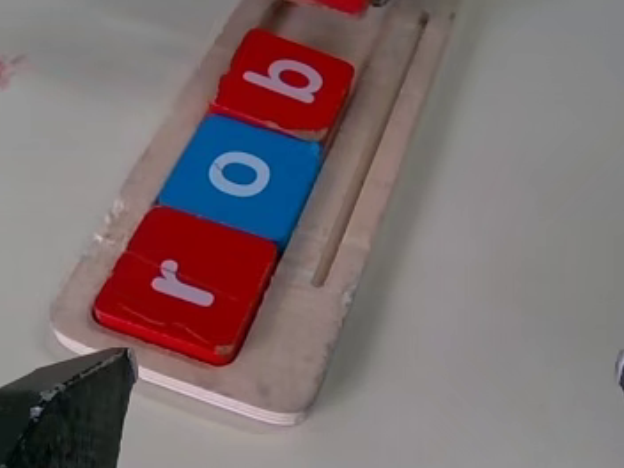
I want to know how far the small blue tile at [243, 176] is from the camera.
About 16.2 cm from the camera.
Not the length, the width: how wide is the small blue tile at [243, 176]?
That'd be about 3.1 cm.
